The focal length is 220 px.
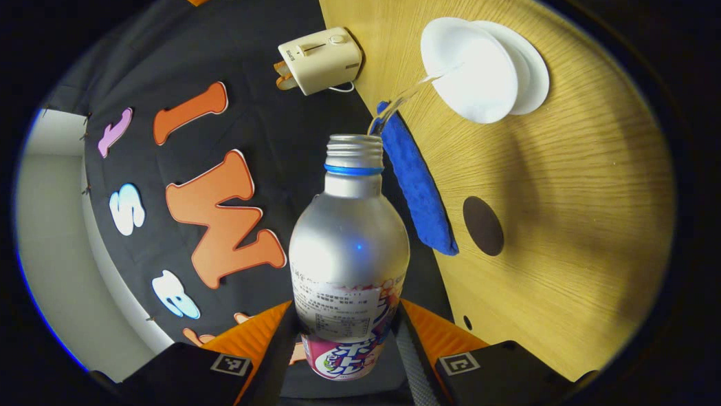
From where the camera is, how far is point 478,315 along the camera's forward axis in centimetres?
33.3

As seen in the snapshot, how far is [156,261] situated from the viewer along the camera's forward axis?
18.06 inches

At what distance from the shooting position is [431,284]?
0.518 metres

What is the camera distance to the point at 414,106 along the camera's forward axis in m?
0.291

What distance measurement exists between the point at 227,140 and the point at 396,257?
1.837ft

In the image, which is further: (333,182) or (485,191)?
(485,191)

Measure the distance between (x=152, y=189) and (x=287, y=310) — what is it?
675 millimetres

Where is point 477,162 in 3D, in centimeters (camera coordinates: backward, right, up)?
(-20.8, 12.5, 5.0)

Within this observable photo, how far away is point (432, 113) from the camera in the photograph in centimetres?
25.1

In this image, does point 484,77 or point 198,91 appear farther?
point 198,91

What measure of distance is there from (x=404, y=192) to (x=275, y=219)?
0.300 meters

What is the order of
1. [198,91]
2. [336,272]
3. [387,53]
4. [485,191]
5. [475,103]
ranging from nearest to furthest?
1. [336,272]
2. [475,103]
3. [485,191]
4. [387,53]
5. [198,91]

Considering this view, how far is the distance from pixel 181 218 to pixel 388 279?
0.617 meters

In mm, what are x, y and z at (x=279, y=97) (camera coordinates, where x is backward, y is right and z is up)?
(-493, -207, 322)

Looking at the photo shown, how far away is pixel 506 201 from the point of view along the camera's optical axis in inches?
7.15

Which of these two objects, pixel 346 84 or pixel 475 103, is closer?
pixel 475 103

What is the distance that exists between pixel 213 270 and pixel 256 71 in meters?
0.645

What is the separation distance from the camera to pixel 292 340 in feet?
0.329

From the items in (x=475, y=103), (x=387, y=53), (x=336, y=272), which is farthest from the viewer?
(x=387, y=53)

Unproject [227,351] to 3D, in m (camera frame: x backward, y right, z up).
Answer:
(-0.063, -0.058, -0.075)

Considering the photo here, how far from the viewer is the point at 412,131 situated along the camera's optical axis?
0.341m

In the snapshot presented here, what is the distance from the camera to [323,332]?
90mm

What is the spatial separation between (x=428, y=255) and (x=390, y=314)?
455 mm
